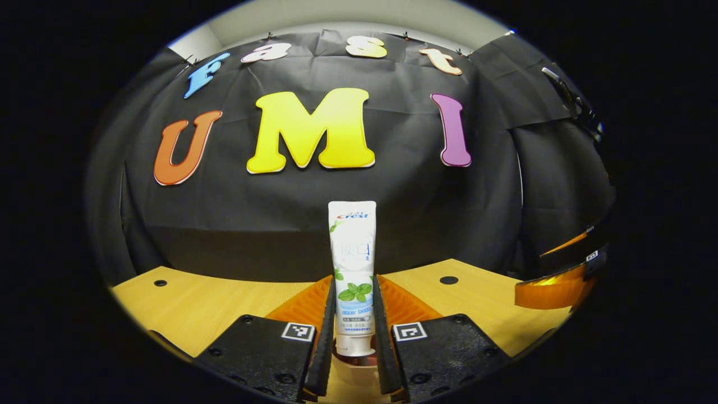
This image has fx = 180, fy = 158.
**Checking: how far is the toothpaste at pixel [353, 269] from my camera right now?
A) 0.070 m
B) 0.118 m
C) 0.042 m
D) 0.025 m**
B) 0.118 m

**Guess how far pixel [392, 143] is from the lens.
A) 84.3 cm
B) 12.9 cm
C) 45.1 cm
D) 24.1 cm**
C) 45.1 cm

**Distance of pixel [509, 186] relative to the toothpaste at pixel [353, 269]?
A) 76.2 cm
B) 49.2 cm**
A) 76.2 cm

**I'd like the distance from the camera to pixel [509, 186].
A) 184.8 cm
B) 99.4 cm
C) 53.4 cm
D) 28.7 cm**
C) 53.4 cm

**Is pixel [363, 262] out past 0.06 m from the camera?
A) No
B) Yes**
B) Yes

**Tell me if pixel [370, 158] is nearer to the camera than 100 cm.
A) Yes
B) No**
A) Yes

